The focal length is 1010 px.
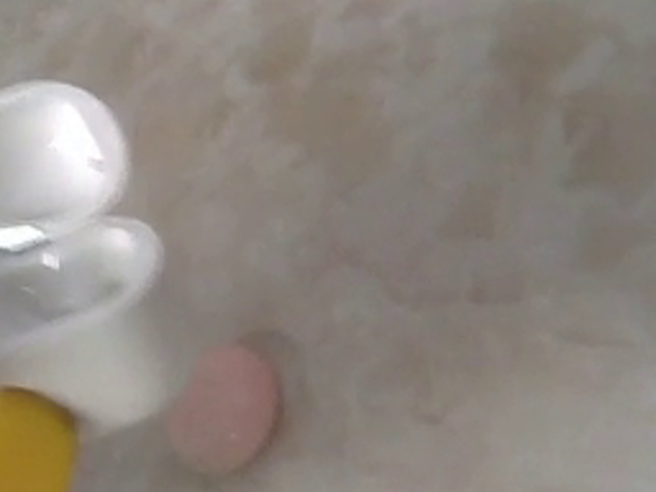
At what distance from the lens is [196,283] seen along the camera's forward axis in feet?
1.408

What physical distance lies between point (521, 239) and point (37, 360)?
23.0cm

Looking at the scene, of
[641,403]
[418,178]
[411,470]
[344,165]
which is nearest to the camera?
[641,403]

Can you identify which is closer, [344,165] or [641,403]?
[641,403]

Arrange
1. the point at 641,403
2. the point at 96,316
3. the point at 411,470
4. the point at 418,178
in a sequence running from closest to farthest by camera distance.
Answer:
the point at 96,316 < the point at 641,403 < the point at 411,470 < the point at 418,178

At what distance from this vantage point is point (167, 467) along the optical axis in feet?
1.287

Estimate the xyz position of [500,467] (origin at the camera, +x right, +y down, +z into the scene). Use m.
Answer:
(0.054, 0.069, 0.311)

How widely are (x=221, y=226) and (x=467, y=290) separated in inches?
5.15

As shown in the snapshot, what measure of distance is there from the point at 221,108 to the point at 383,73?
0.089 metres

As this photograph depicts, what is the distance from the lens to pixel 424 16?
42.0 centimetres

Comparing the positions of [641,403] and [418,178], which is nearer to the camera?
[641,403]

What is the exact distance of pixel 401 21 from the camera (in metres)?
0.426

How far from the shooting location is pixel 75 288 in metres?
0.147

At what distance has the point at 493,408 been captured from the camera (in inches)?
12.67

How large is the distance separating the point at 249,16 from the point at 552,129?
189 mm

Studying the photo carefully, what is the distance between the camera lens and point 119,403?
152 millimetres

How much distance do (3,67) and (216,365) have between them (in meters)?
0.302

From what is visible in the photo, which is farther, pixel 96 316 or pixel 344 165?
pixel 344 165

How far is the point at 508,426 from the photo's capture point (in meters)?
0.316

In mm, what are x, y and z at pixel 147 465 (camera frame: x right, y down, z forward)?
(-72, 88, 399)

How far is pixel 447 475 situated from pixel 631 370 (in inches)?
2.66

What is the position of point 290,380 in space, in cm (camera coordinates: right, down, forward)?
(-1.4, 5.1, 37.6)

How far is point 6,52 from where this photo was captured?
0.618 m
